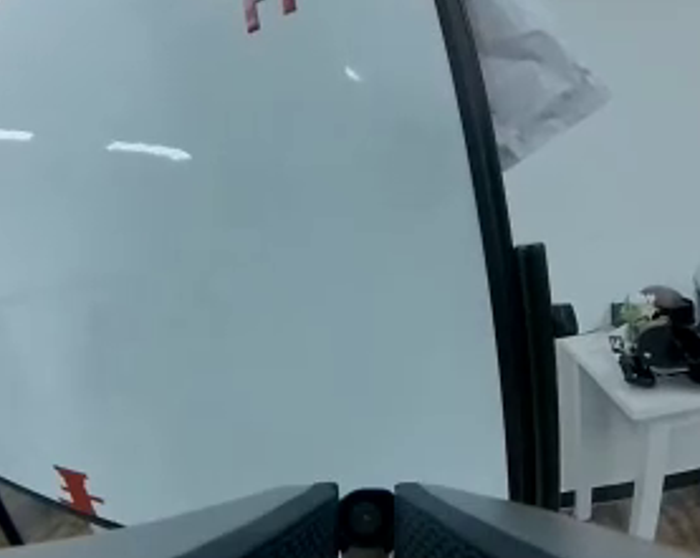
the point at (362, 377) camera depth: 31 centimetres.
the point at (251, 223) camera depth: 32 centimetres.
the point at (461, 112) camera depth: 26 centimetres.
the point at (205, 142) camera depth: 33 centimetres.
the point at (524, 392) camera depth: 26 centimetres.
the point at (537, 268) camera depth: 24 centimetres.
